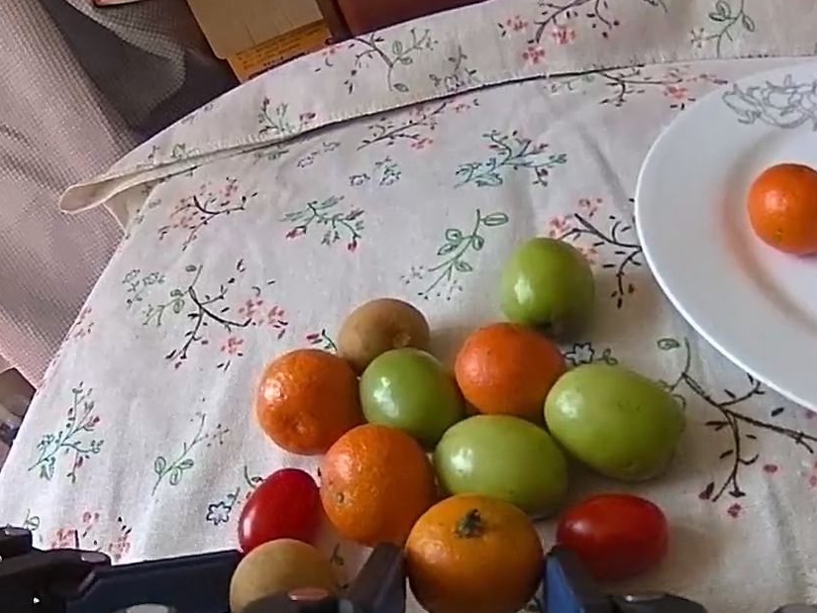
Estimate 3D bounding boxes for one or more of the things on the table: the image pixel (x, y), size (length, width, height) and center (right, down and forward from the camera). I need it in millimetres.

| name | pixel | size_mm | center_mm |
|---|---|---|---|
| green fruit | [621, 424] | [32, 24, 24] | [53, 33, 181] |

